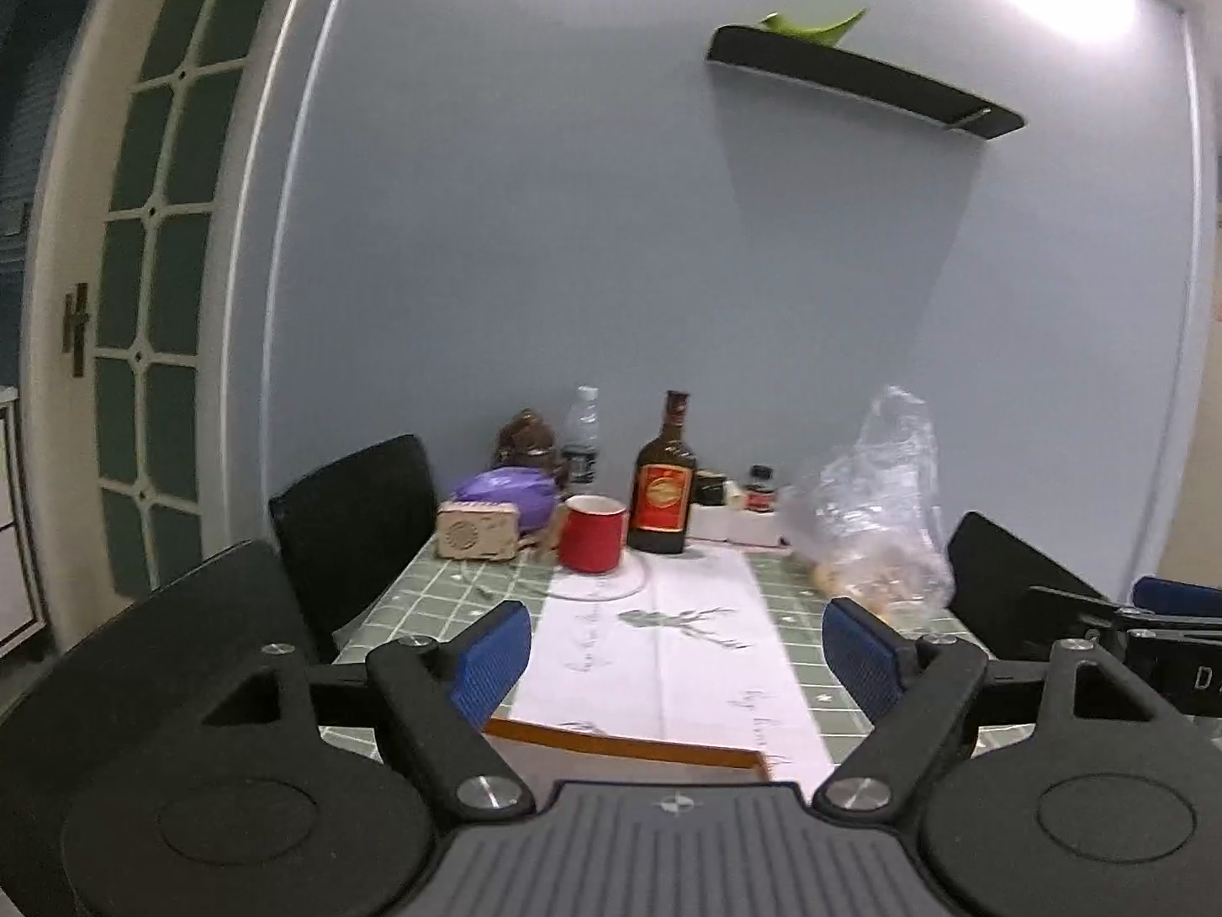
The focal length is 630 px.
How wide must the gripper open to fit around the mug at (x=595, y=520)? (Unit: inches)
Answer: 3.4 in
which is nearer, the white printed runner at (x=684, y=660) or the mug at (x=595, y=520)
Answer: The white printed runner
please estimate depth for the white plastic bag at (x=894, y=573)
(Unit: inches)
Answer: 30.7 in
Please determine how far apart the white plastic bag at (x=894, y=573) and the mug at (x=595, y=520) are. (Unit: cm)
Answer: 40.0 cm
